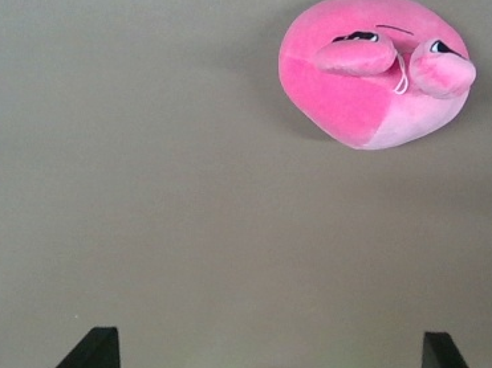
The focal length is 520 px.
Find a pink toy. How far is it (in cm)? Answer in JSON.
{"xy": [374, 65], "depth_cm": 38.8}
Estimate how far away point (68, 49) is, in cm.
58.5
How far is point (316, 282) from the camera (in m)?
0.644
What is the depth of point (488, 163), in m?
0.578
